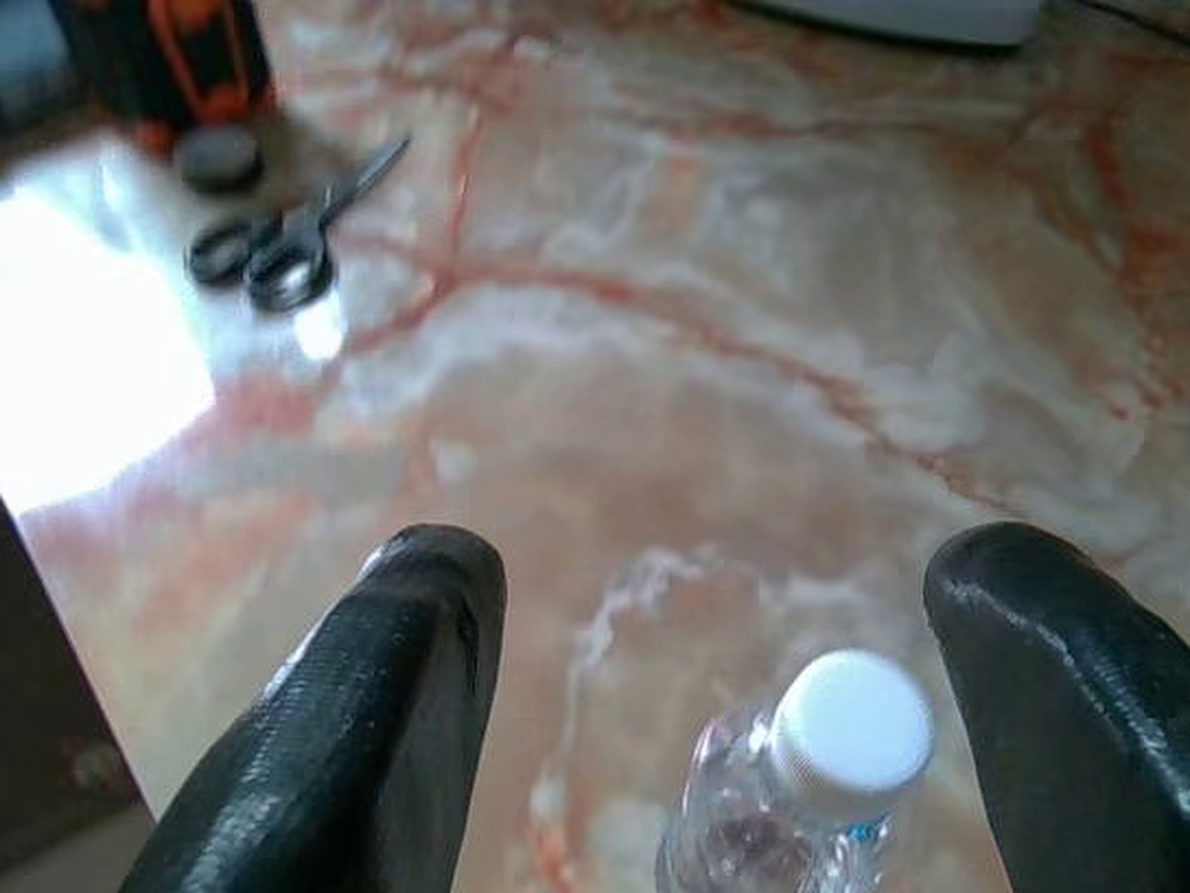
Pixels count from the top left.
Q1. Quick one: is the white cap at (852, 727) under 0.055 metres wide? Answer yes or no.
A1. Yes

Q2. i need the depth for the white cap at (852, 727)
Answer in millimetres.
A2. 166 millimetres

